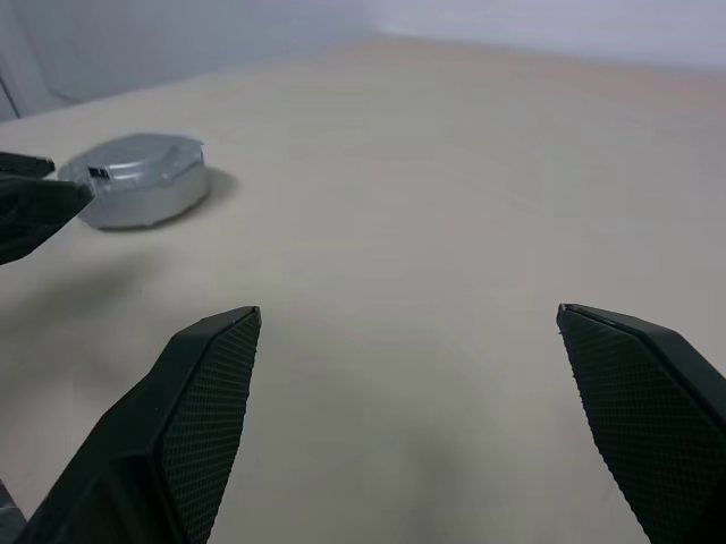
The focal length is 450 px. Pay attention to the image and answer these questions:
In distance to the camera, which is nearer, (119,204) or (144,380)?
(144,380)

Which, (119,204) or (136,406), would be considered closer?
(136,406)

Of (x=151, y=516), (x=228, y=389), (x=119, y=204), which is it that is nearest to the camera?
(x=151, y=516)

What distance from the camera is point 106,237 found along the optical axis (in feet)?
0.971

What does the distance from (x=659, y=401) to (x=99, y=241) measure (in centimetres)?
31.2

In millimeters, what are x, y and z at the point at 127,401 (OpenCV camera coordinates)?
(-33, 19, 64)

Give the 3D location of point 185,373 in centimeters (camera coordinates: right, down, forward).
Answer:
(-2.6, 1.5, 6.8)

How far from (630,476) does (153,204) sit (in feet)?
0.978

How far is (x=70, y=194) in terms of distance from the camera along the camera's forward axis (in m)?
0.204

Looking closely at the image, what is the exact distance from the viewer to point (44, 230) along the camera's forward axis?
0.662 feet

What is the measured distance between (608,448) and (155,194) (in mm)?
291

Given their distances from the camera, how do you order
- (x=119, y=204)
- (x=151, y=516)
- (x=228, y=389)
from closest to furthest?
(x=151, y=516), (x=228, y=389), (x=119, y=204)

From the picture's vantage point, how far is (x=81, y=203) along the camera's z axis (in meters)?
0.210

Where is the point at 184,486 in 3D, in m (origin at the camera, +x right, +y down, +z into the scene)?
(-0.024, 0.030, 0.063)

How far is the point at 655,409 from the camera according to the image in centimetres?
6.9

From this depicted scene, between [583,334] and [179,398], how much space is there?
0.253 ft

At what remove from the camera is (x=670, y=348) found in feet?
0.236

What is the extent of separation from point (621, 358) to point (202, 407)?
7.1 cm

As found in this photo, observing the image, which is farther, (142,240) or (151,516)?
(142,240)

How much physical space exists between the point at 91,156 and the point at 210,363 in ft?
0.959

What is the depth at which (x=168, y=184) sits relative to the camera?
0.299 m

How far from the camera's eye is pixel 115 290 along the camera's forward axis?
0.244 m

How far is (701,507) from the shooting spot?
0.200ft
